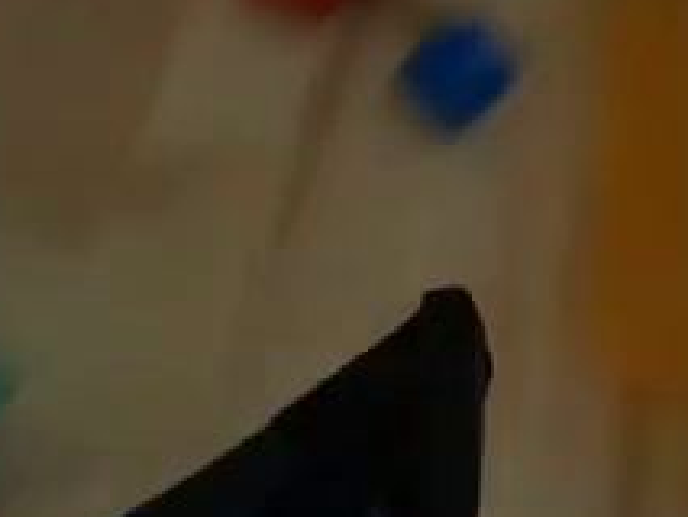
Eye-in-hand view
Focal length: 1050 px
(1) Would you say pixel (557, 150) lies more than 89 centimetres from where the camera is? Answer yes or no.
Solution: No.
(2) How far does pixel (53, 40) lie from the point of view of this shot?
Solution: Depth: 32.6 centimetres.
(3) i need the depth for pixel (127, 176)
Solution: Around 31.9 centimetres.
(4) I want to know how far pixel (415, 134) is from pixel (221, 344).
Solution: Looks like 10.8 centimetres.
